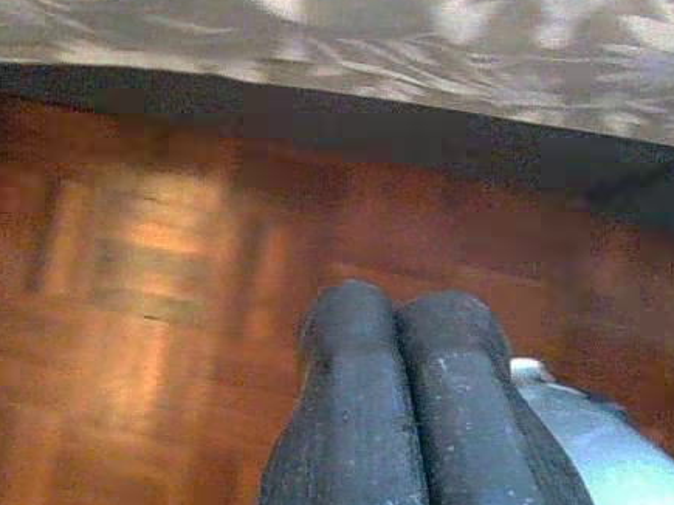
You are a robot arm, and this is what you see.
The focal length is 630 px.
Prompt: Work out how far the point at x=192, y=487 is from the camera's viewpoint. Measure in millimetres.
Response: 699 millimeters

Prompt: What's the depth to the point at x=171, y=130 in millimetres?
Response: 725 millimeters

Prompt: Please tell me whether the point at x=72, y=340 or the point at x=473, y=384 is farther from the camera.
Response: the point at x=72, y=340

